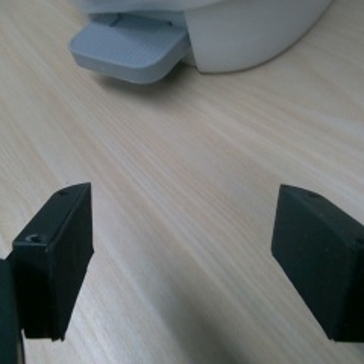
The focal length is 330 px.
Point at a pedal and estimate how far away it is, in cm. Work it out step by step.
Position in the image: (129, 46)
Opposite edges: (70, 50), (188, 47)
Apparent size = √((188 − 70)² + (50 − 47)²) = 118 px
True size ≈ 6.8 cm
Depth = focal length × true size / apparent size = 330 × 6.8 / 118 = 19.0 cm
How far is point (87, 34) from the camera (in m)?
0.193
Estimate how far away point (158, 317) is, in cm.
12.7
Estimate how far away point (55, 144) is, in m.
0.192
